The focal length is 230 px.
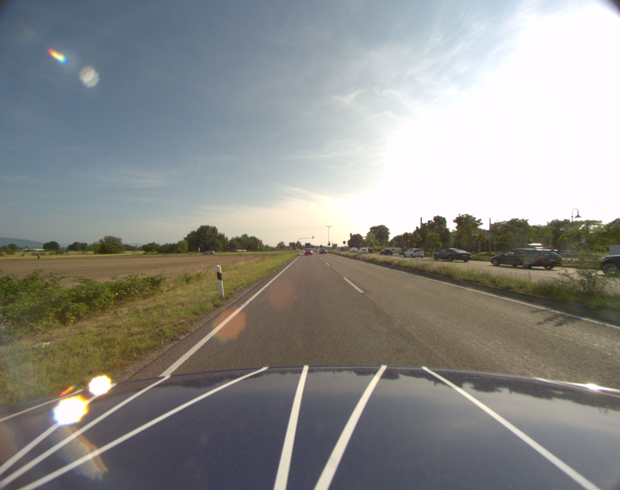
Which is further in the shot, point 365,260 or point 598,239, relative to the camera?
point 598,239

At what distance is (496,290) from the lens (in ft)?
24.2

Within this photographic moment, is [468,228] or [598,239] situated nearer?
[468,228]

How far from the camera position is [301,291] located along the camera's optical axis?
28.9ft

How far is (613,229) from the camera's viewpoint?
46.4m

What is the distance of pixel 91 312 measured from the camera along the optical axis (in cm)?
693

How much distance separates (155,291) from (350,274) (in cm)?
989

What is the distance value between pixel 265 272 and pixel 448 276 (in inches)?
417

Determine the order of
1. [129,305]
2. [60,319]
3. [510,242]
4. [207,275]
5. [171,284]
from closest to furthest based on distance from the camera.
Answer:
[60,319]
[129,305]
[171,284]
[207,275]
[510,242]

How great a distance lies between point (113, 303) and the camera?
777 centimetres

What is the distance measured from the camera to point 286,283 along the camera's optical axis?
10.9 metres

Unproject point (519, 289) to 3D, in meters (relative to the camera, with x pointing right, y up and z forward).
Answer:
(6.35, -1.35, 7.07)

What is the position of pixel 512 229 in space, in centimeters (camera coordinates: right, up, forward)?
(4640, 337, 5354)

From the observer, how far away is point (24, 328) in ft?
18.0

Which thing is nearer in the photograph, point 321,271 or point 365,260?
point 321,271

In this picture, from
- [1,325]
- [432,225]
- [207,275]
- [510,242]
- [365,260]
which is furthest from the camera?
[510,242]

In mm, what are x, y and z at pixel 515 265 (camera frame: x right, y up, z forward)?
(15580, -1535, 17682)

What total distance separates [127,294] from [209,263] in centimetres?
2661

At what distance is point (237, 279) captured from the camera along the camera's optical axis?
495 inches

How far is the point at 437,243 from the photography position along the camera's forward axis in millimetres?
43661

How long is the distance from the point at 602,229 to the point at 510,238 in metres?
14.8

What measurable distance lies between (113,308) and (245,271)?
33.6 feet

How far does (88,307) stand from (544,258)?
81.6ft
